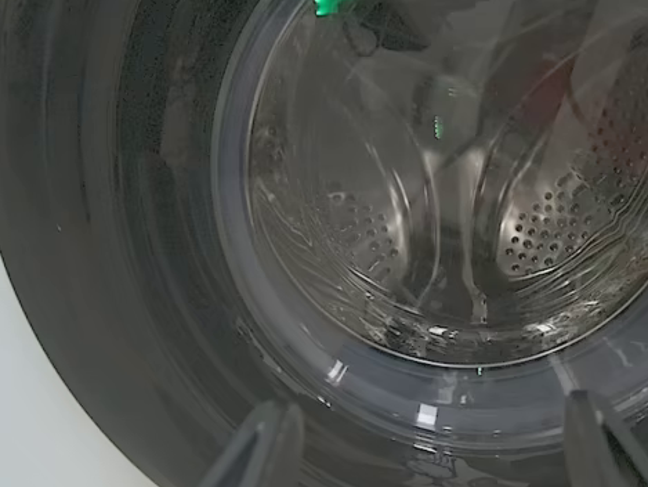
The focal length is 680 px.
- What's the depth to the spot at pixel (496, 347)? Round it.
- 39 cm.
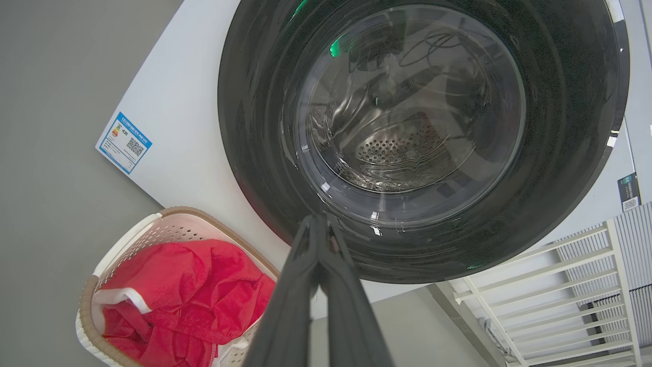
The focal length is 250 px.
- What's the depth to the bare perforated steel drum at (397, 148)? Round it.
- 37 cm.
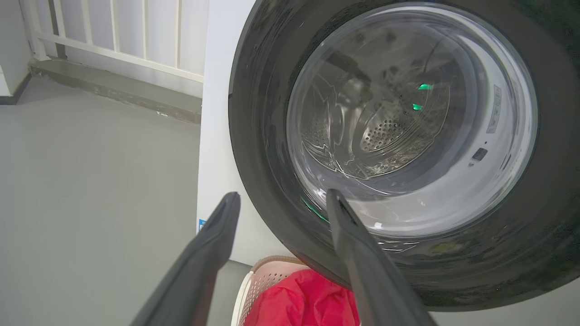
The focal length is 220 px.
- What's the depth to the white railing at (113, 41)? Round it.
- 96 cm.
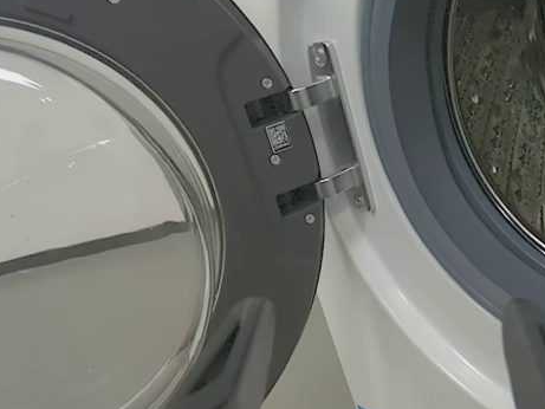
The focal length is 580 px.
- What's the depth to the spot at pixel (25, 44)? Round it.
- 36 cm.
